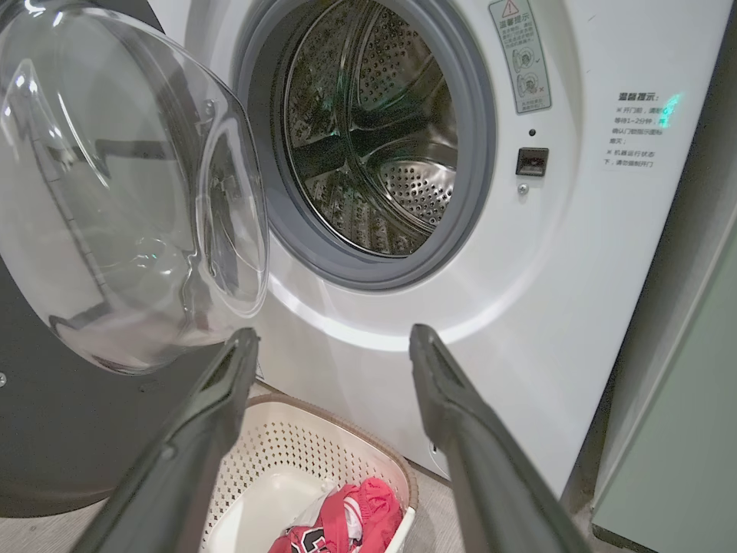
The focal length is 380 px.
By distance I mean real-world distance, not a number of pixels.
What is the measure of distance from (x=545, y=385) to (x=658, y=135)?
0.806ft

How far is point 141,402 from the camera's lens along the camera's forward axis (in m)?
0.280

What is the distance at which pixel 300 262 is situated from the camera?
54.5cm

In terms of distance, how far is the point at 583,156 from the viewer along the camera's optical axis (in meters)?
0.287

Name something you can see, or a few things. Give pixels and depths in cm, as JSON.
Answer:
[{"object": "warning sticker", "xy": [520, 54], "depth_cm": 29.2}]

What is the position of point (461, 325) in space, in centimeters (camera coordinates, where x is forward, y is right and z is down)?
(43.3, 10.2, 5.5)

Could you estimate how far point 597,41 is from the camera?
251mm

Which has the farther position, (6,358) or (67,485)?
(67,485)

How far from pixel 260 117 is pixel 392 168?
1.104ft

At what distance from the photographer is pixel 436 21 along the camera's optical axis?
0.307 metres

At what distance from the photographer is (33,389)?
0.624ft

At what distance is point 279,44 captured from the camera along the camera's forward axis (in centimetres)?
42.3

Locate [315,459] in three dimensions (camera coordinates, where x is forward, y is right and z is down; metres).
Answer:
(0.575, -0.083, 0.286)

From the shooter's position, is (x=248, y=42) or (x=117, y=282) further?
(x=248, y=42)

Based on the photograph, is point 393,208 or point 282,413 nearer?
point 282,413

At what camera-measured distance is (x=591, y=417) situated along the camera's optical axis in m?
0.388

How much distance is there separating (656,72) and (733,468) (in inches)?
13.36

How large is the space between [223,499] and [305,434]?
152mm
